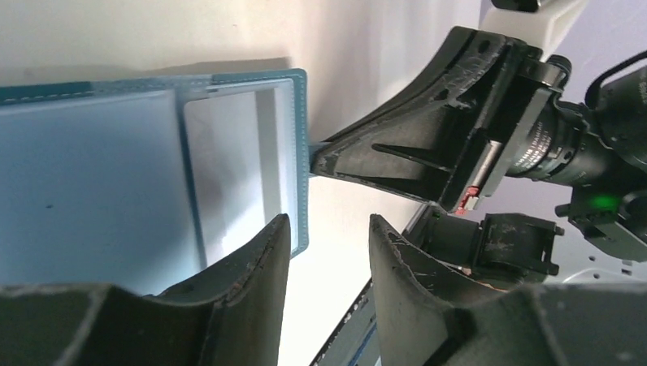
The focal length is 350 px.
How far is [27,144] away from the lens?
0.310ft

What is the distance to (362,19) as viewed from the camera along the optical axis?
234 millimetres

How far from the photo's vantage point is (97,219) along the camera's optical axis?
0.114 meters

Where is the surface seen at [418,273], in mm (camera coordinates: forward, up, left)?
(83, -22, -23)

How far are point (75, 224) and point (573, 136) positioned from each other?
0.841ft

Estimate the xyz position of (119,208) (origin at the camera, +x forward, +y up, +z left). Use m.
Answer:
(0.119, -0.008, 0.069)

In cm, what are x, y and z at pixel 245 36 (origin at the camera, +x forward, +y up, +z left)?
(15.0, 6.3, 3.4)

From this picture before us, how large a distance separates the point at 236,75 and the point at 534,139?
0.173 meters

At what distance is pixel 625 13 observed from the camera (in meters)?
0.492

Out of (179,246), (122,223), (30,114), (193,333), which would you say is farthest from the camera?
(179,246)

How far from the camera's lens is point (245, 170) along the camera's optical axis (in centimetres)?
16.5

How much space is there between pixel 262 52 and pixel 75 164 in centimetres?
9.1

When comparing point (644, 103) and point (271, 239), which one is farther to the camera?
point (644, 103)

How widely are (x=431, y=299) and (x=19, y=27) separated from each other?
115 mm

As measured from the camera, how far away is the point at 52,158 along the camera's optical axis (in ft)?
0.328

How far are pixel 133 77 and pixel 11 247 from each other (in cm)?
6.0

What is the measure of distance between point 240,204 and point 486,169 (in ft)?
0.452

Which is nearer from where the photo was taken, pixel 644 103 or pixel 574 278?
pixel 644 103

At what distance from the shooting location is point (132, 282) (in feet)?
0.419

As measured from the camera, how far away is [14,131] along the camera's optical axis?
9.2 cm

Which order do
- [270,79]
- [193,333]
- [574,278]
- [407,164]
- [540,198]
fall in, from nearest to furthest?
[193,333] < [270,79] < [407,164] < [574,278] < [540,198]

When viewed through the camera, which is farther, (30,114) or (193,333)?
(30,114)

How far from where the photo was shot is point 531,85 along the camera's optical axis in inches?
7.11
